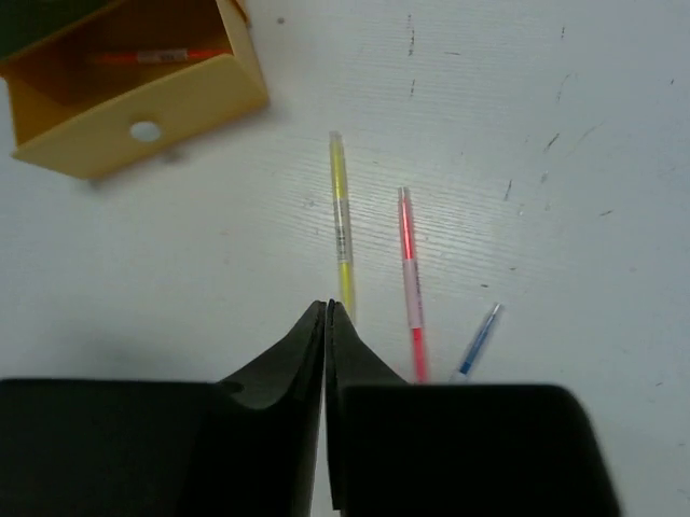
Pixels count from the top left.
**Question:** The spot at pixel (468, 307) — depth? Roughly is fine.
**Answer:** ~29 cm

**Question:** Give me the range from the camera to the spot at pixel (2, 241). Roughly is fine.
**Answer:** ~39 cm

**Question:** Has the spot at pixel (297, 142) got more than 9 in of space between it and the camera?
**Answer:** Yes

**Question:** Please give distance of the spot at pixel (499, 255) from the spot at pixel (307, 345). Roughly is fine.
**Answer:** ~22 cm

